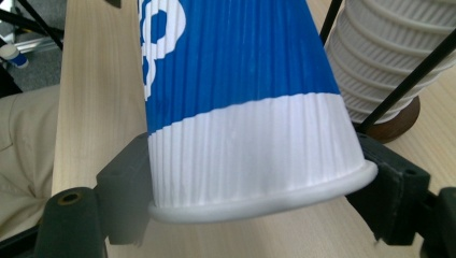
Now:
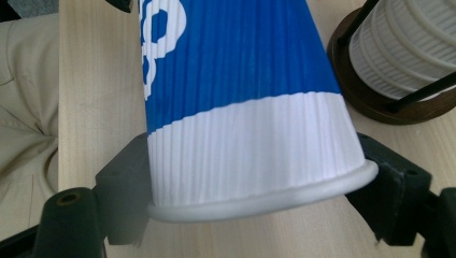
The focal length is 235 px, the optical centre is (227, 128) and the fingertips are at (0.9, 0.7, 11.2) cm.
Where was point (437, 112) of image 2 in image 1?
[399, 130]
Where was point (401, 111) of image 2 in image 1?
[369, 131]
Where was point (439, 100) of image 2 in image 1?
[399, 119]
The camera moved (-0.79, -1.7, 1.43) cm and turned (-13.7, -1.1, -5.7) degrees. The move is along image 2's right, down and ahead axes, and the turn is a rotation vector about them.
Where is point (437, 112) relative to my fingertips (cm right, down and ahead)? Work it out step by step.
Same point in image 1: (399, 130)
Lens distortion: small
Without the rotation = (399, 130) rotated by (13.7, 1.1, 5.7) degrees = (411, 91)
Disparity in x = 411 - 437 = -26 px
Pixels from centre = 411 - 227 = 184 px
Depth = (focal length * move right - pixels from centre * move ahead) / disparity = (235 * (-0.79) - 184 * 1.43) / (-26) = (-185.65 - 263.12) / (-26) = -448.77 / (-26) = 17.3 cm
Right of the camera = (x - centre x) * depth / focal length = (437 - 227) * 17.3 / 235 = 15.5 cm
Down from the camera = (y - centre y) * depth / focal length = (112 - 128) * 17.3 / 235 = -1.2 cm
Offset = (right, down, depth) - fingertips = (15.5, -1.2, 17.3) - (0.9, 0.7, 11.2) = (14.6, -1.9, 6.1) cm
Between the fingers? no
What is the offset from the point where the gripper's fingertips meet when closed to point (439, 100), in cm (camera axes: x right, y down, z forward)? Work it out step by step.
Same point in image 1: (399, 119)
Lens distortion: small
Without the rotation = (399, 119) rotated by (13.7, 1.1, 5.7) degrees = (414, 79)
Disparity in x = 414 - 439 = -25 px
Pixels from centre = 414 - 227 = 187 px
Depth = (focal length * move right - pixels from centre * move ahead) / disparity = (235 * (-0.79) - 187 * 1.43) / (-25) = (-185.65 - 267.41) / (-25) = -453.06 / (-25) = 18.1 cm
Right of the camera ~ 16.5 cm
Down from the camera ~ -2.2 cm
Offset = (right, down, depth) - fingertips = (16.5, -2.2, 18.1) - (0.9, 0.7, 11.2) = (15.6, -2.9, 6.9) cm
Between the fingers? no
